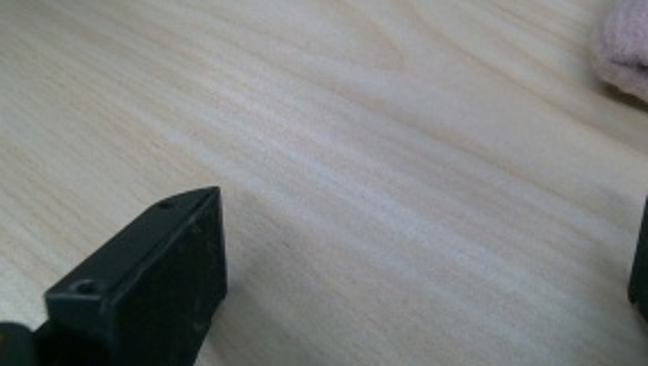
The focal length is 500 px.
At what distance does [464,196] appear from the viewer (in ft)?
0.35

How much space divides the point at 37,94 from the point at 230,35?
0.05 m

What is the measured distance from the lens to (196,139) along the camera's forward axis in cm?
12.2

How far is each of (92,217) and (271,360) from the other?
5.2cm

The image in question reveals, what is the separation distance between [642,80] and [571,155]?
22 mm

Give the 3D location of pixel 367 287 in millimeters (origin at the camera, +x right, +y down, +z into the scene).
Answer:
(9, 21, 100)

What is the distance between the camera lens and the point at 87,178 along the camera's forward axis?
0.12 metres

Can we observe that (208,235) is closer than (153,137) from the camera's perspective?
Yes

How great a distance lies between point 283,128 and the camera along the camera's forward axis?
0.395ft

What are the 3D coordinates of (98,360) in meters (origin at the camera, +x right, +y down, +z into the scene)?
(-0.025, 0.020, 0.058)

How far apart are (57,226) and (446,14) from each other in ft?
0.36

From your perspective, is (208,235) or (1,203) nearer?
(208,235)

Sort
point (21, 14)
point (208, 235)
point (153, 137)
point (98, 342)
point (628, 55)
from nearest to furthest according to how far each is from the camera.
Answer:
point (98, 342)
point (208, 235)
point (628, 55)
point (153, 137)
point (21, 14)

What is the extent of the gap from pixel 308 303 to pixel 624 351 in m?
0.06

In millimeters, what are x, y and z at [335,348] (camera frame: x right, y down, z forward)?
(2, 32, 95)

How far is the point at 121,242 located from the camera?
68 mm

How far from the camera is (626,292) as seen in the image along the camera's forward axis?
0.09m

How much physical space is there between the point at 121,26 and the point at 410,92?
0.269ft

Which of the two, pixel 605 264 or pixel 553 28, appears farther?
pixel 553 28

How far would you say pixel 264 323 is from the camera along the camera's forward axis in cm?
9.9

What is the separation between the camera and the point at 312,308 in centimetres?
10.0

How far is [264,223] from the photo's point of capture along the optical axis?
0.359 feet

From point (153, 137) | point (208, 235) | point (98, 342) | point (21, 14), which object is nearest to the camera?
point (98, 342)
